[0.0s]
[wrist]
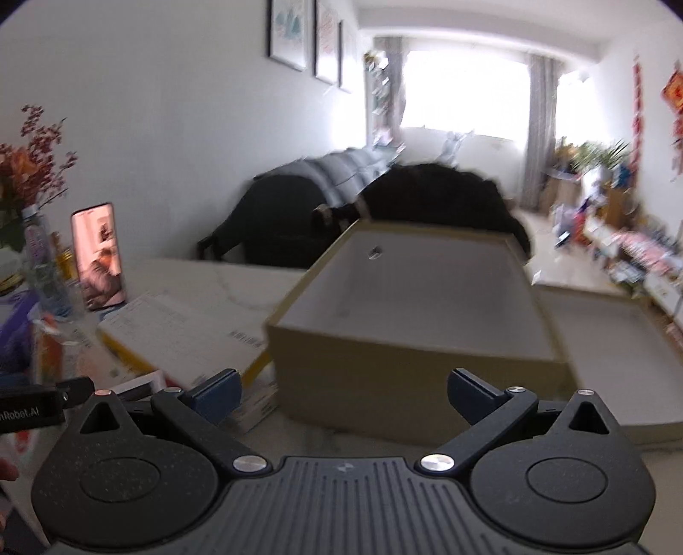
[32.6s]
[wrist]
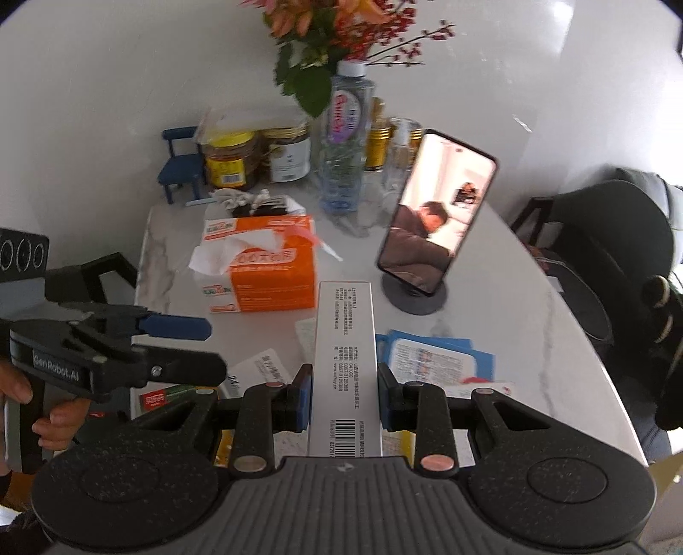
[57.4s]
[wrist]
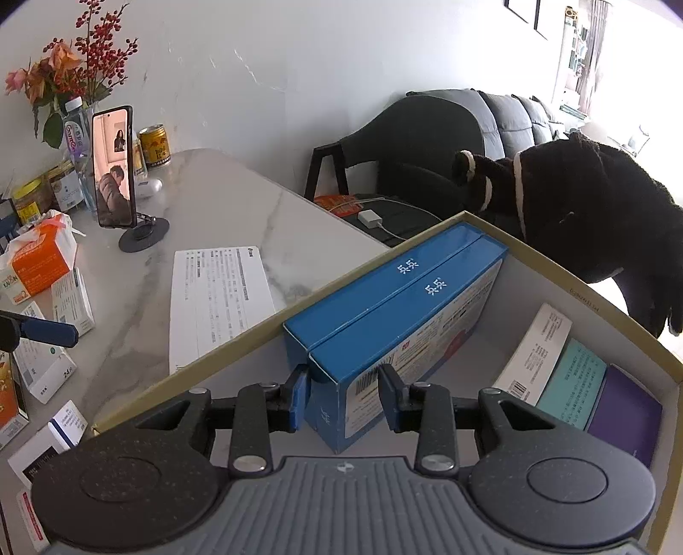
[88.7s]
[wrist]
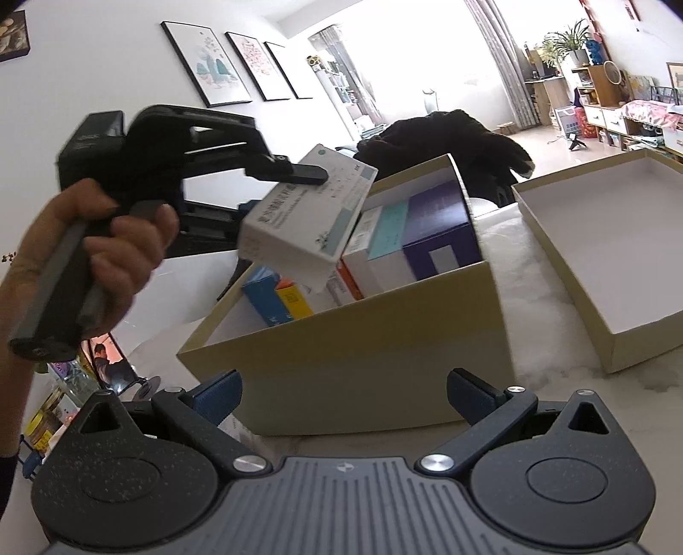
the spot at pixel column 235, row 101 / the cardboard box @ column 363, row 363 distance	1930 millimetres
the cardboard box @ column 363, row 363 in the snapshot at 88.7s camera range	186 millimetres
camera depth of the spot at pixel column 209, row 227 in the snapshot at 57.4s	419 millimetres
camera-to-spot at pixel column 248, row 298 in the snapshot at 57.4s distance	283 millimetres
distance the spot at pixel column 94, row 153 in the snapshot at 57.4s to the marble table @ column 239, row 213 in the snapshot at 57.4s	242 millimetres
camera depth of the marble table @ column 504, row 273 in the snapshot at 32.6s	435 millimetres
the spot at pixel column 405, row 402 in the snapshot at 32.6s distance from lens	101 millimetres
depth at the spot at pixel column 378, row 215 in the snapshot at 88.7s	390 millimetres
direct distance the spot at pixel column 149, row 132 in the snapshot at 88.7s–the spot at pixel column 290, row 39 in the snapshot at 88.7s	3786 millimetres
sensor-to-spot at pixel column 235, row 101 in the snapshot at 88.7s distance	1558 millimetres
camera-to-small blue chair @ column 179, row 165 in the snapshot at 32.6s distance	440 millimetres
